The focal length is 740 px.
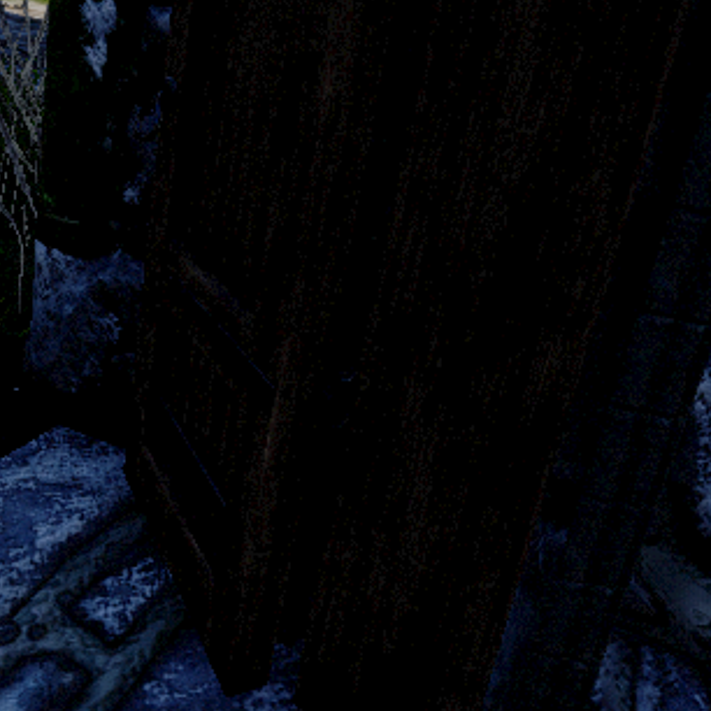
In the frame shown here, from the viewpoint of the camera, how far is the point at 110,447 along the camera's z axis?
7.63 feet

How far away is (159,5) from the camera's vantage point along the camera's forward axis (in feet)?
5.96

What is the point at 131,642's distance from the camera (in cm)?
169

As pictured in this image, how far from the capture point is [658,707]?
177 cm

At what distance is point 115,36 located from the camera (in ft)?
6.19

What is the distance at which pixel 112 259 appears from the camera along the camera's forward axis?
2.12m

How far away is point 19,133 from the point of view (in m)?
4.84

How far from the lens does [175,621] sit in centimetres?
176

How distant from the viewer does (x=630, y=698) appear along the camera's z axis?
178 cm
